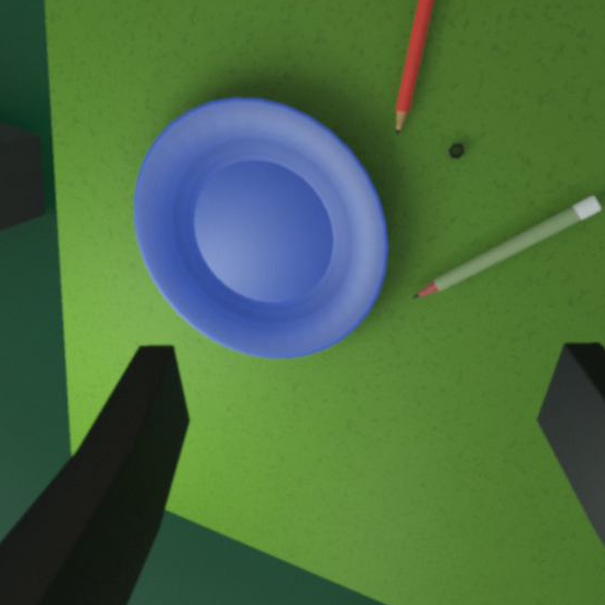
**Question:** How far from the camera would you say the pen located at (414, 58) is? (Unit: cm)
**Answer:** I'd estimate 31.6 centimeters.

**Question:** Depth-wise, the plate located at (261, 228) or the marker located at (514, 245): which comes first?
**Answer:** The marker, I think.

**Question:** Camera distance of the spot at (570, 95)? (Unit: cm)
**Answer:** Maybe 30.7 centimeters.

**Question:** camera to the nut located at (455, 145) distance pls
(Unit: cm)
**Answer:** Approximately 33.5 centimeters.

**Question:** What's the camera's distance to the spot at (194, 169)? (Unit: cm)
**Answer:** Roughly 39.8 centimeters from the viewpoint.

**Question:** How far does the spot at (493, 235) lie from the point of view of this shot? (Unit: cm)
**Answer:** That's 36.0 centimeters.

